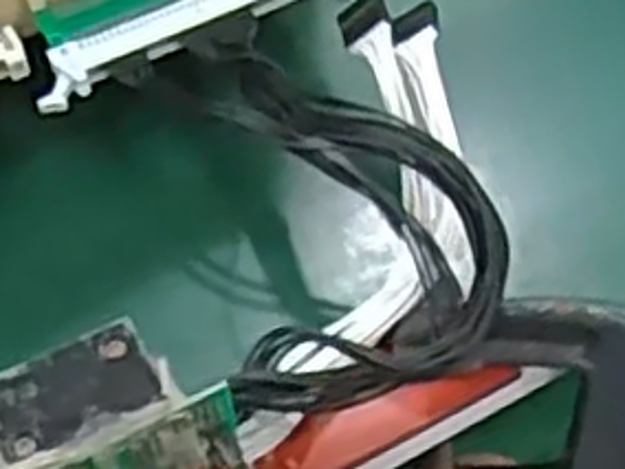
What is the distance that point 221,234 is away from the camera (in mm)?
451

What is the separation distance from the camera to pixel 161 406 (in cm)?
32.8

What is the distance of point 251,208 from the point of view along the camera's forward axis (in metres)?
0.457

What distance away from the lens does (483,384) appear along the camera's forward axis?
16.14 inches

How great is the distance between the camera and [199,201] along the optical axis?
0.461 m

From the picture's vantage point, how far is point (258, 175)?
0.462 meters

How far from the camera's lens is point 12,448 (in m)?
0.325

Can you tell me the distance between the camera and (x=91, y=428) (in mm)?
325

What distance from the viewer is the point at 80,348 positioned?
0.337 metres

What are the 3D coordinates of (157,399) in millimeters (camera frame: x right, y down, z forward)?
(-36, 39, 329)
